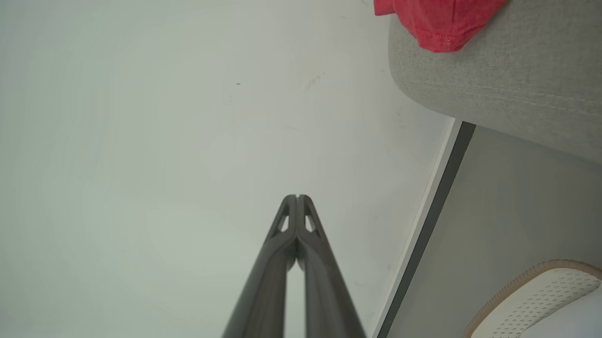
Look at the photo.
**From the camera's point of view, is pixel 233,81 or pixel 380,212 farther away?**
Pixel 380,212.

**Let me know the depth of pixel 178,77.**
50.0 centimeters.

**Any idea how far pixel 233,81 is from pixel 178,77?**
11.6 centimeters.

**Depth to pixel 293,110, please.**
54.1 centimeters.

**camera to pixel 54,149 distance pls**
54.2 centimeters.

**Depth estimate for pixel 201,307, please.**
79.8 centimeters.

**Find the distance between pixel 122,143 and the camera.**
55.1 centimeters.

